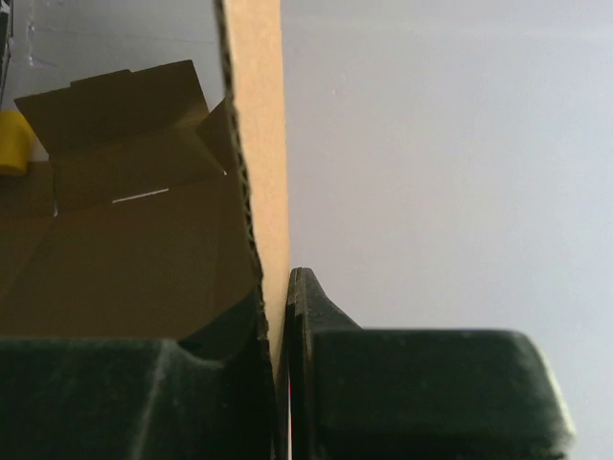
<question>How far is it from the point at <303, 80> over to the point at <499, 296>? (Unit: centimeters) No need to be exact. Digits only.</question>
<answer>32</answer>
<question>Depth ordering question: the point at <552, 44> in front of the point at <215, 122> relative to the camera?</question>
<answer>no</answer>
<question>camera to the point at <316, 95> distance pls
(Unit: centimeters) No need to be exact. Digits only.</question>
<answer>41</answer>
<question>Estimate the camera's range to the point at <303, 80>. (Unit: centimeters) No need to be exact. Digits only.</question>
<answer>42</answer>
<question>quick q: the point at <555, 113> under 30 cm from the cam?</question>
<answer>no</answer>
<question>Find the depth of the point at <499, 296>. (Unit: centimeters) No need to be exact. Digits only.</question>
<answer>41</answer>
